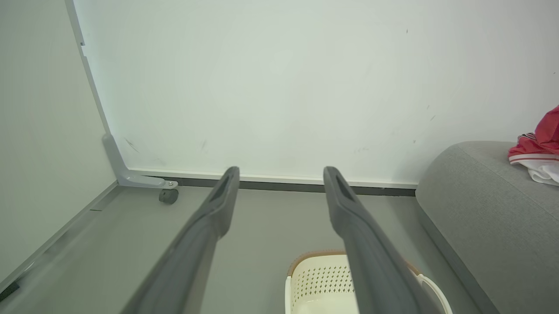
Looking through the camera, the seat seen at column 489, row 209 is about 0.47m away.
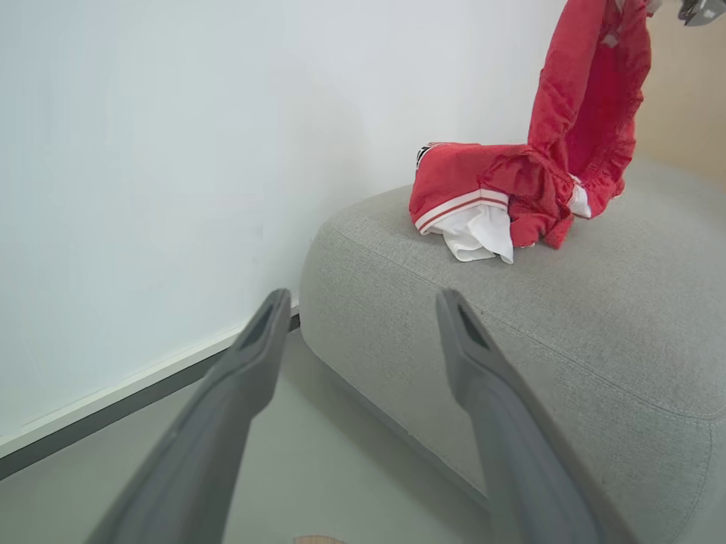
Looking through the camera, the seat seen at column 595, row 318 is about 0.37m away.
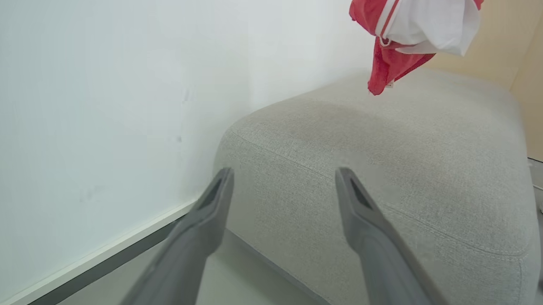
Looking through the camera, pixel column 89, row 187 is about 0.47m away.
